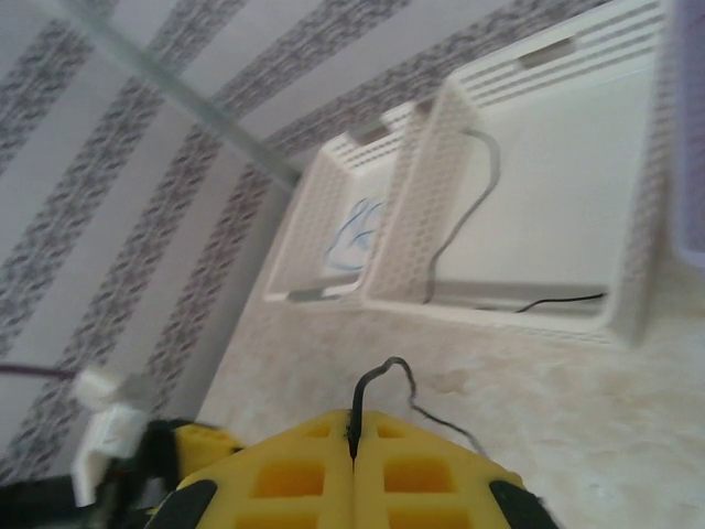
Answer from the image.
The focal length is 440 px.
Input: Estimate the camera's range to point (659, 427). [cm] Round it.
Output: Its depth is about 30 cm.
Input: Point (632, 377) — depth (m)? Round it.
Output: Somewhere near 0.33 m.
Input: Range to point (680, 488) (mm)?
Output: Approximately 281 mm.
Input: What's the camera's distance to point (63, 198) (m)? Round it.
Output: About 0.72 m.
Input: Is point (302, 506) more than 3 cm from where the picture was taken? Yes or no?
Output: yes
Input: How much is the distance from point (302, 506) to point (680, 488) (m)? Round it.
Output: Close to 0.33 m.
